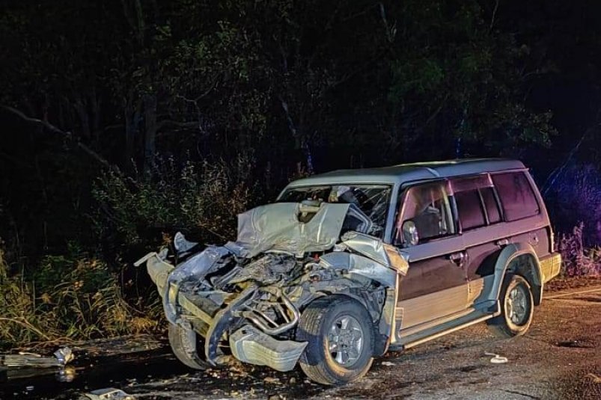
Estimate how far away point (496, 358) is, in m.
6.887
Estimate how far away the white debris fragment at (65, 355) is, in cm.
725.0
